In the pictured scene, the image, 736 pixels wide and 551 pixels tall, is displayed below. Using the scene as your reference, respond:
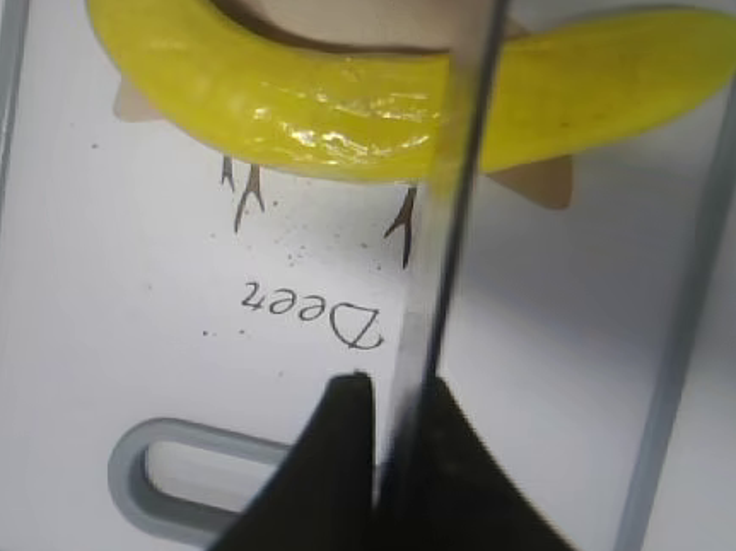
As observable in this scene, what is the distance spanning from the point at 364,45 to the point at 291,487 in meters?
0.178

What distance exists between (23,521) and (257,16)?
0.612 feet

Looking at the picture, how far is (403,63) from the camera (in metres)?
0.215

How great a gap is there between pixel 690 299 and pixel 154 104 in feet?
0.546

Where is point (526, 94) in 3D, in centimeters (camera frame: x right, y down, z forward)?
(4.0, -4.6, 21.0)

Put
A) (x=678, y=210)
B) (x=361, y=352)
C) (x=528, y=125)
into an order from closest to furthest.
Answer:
(x=528, y=125)
(x=678, y=210)
(x=361, y=352)

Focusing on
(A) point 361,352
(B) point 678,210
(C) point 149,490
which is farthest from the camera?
(C) point 149,490

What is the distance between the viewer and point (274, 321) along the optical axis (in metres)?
0.266

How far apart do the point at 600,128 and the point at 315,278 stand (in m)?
0.098

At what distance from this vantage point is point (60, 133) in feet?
0.857

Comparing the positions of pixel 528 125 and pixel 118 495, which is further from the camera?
pixel 118 495

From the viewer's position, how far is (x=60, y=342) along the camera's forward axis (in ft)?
0.908

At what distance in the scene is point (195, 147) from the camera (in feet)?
0.842

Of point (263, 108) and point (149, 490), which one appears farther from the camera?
point (149, 490)

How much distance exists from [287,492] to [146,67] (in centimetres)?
16.6

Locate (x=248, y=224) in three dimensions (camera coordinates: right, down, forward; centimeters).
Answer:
(-3.7, -1.6, 26.0)

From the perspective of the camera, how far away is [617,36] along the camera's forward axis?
0.207 meters

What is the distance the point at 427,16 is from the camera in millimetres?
239

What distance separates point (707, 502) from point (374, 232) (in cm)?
13.4

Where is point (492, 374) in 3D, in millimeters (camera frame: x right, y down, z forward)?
(39, 31, 262)

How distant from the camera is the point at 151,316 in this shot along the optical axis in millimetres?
271

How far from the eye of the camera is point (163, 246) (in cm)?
26.5

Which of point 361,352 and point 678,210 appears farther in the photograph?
point 361,352
